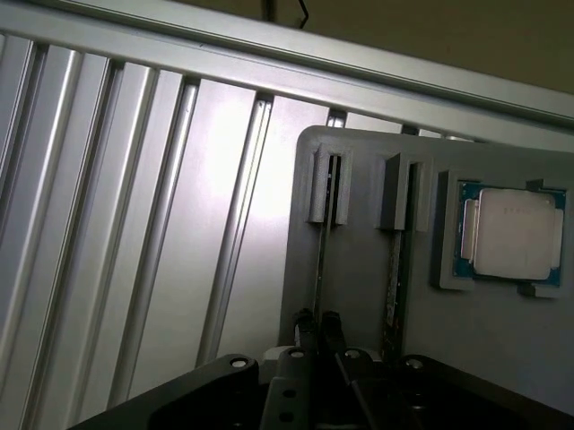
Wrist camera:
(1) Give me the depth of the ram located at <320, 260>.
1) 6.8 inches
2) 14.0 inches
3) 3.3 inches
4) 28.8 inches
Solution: 1)
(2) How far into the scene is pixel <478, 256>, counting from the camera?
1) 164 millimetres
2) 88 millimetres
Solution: 1)
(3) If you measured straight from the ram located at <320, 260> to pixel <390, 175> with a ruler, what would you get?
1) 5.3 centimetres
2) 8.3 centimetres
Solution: 1)
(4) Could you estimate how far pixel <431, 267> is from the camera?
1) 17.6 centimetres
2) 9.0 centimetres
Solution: 1)
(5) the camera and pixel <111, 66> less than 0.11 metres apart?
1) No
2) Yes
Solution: 1)
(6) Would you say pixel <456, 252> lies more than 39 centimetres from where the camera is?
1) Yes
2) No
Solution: 2)
